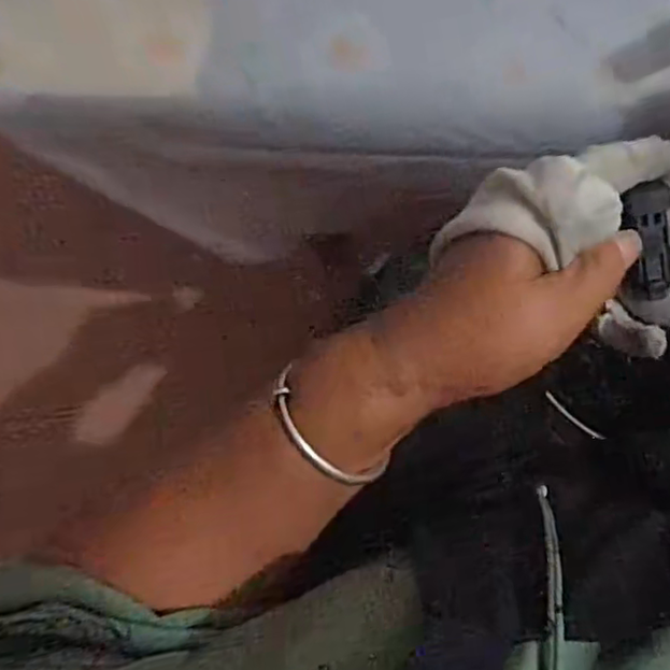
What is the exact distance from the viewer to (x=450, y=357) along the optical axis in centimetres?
23.7

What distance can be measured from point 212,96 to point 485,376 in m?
0.195

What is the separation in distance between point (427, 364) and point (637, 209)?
0.108 m

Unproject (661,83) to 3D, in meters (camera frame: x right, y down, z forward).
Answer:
(0.159, -0.123, 0.298)

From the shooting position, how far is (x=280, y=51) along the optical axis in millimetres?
332

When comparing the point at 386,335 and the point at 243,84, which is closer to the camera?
the point at 386,335

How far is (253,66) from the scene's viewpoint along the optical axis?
33.3 cm

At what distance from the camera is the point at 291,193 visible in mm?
330

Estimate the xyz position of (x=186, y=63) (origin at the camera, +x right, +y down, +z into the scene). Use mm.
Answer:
(-68, -131, 337)

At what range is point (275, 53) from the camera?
0.333 m

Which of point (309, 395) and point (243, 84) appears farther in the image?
point (243, 84)

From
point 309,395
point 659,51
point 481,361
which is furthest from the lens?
point 659,51

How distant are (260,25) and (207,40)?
27 millimetres

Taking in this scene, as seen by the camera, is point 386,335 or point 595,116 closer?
point 386,335

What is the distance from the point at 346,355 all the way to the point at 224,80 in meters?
0.161

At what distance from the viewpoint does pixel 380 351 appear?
25.0 cm

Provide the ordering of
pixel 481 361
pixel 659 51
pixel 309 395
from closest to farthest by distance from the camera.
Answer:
pixel 481 361
pixel 309 395
pixel 659 51

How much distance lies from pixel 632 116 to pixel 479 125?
0.076 m

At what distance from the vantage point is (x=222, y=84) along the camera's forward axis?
33.2 centimetres

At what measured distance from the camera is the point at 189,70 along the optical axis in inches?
13.20

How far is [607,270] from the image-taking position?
0.797 feet

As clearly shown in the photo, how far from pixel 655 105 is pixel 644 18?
43 millimetres

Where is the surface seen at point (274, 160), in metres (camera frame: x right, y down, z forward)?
(-0.026, -0.084, 0.330)
